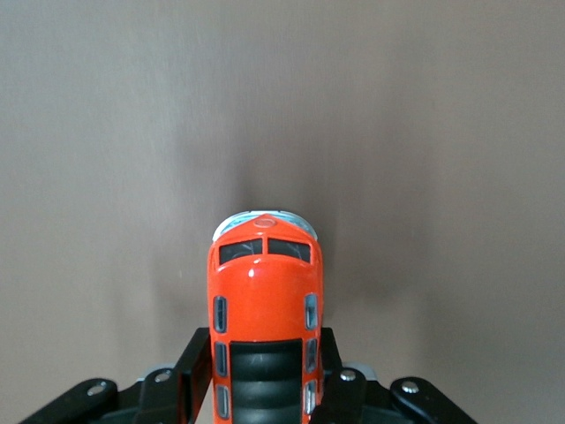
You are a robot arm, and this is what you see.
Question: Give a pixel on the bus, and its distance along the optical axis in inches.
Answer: [265, 328], 4.8 in

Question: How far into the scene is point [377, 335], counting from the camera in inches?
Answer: roughly 7.4 in

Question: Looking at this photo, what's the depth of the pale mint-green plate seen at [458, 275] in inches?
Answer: This photo doesn't show any pale mint-green plate.

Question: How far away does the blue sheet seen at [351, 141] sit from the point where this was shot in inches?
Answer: This photo doesn't show any blue sheet.

